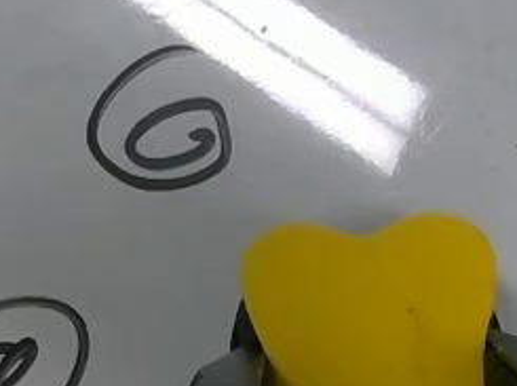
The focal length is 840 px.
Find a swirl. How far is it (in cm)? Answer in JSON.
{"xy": [207, 144], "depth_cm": 13.6}
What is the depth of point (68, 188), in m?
0.14
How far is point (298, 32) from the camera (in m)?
0.14
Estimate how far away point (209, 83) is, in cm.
13.7
